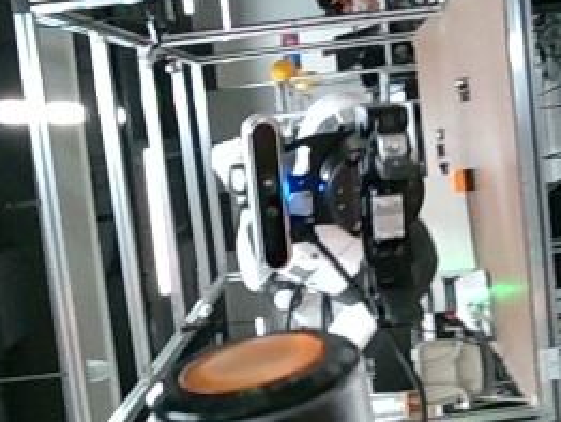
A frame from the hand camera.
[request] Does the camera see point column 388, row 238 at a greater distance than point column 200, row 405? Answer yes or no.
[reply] Yes.
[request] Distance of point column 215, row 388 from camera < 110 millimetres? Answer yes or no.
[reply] No.
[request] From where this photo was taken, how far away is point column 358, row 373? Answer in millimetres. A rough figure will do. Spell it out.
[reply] One hundred forty millimetres.
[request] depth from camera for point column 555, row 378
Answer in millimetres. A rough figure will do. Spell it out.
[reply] Two thousand one hundred fifteen millimetres.
